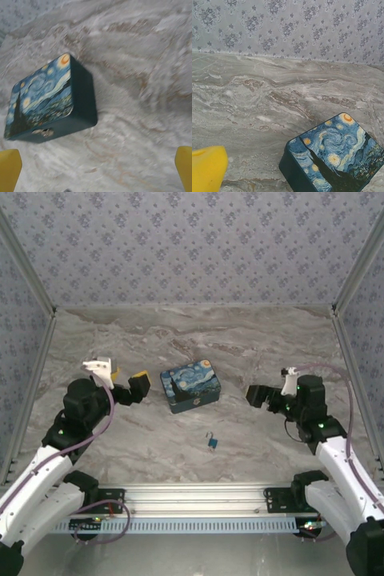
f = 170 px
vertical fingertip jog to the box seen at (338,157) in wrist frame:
Down by 0.163 metres
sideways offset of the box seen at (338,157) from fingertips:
Right by 0.050 metres
